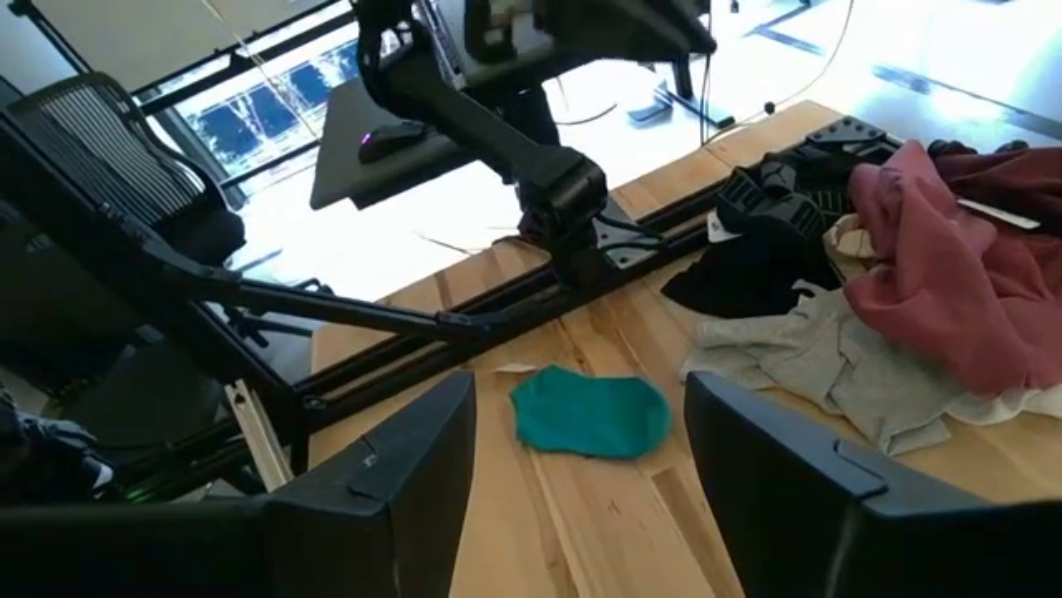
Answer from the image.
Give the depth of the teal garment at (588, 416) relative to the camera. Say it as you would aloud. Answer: twenty inches
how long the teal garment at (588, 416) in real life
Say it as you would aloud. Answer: six inches
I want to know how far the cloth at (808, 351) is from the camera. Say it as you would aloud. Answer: eighteen inches
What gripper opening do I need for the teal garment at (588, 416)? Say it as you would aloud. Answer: three inches
